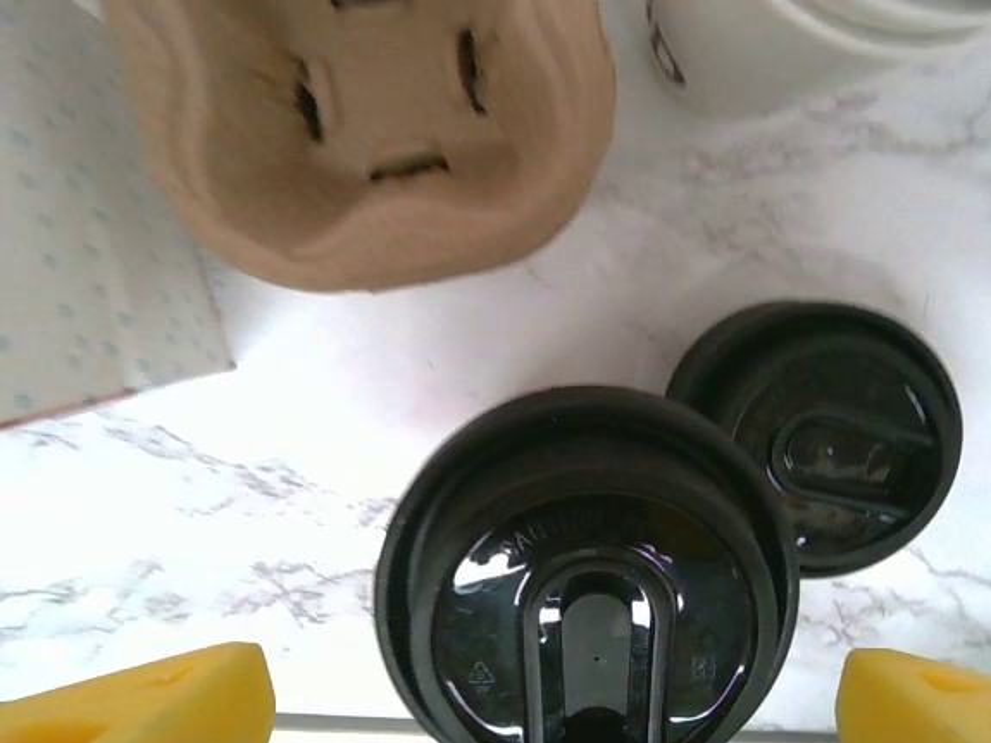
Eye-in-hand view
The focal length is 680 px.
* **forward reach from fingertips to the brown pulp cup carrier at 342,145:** 13.3 centimeters.
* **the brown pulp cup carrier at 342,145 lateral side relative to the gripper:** Left.
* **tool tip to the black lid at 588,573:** 3.4 centimeters.
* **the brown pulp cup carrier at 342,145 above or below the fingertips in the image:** Above.
